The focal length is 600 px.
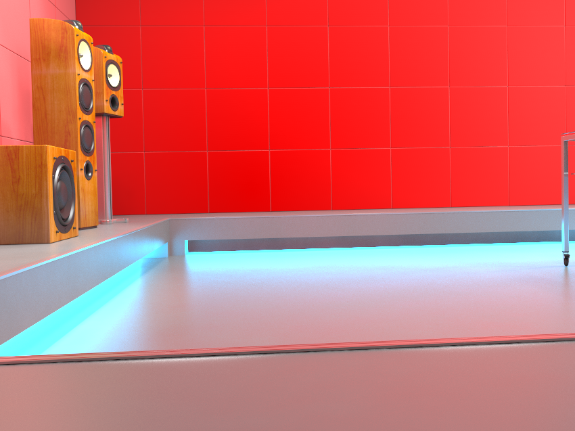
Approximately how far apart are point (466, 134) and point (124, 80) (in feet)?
9.25

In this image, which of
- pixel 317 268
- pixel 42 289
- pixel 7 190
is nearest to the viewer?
pixel 42 289

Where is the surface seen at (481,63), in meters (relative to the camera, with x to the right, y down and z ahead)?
(1.62, -1.26, 4.93)

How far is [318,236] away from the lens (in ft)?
13.5

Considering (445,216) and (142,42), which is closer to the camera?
(445,216)

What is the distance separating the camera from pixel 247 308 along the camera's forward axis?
7.21ft

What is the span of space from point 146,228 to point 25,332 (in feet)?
4.33

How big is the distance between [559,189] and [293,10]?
8.77 ft

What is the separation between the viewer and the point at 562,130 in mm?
4998

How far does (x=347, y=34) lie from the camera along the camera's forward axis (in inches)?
191

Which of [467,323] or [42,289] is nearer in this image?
[42,289]

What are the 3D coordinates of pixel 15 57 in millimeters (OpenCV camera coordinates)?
(-1578, -920, 3506)

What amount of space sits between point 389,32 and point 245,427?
480 cm

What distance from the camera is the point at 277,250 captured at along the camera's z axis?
14.0 ft

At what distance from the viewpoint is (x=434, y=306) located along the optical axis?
2135 millimetres

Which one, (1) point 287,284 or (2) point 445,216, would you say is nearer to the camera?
(1) point 287,284

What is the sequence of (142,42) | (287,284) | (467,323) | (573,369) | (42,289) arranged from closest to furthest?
(573,369) → (42,289) → (467,323) → (287,284) → (142,42)

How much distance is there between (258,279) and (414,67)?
110 inches

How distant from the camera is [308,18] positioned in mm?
4835

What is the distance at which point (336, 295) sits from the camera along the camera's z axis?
241 centimetres

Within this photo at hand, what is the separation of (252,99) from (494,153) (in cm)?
206

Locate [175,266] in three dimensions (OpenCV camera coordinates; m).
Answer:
(-0.65, 0.29, 3.48)

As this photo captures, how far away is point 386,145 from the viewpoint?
16.1 feet
